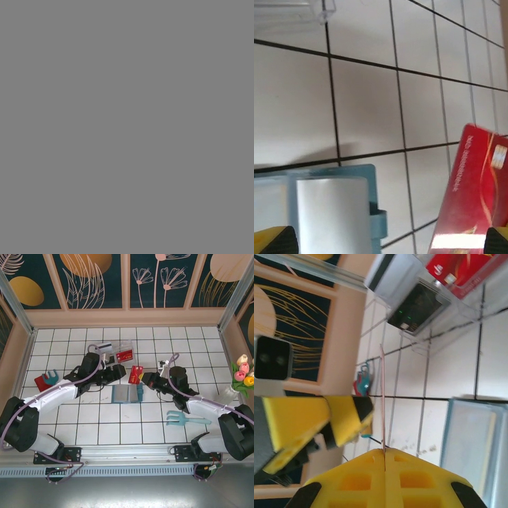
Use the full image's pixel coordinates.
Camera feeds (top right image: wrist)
The lateral shift required before the jaws line up with the red credit card near [481, 214] is five centimetres to the right.
The forward offset of the red credit card near [481, 214] from the gripper's fingertips along the gripper's pointing direction is four centimetres.
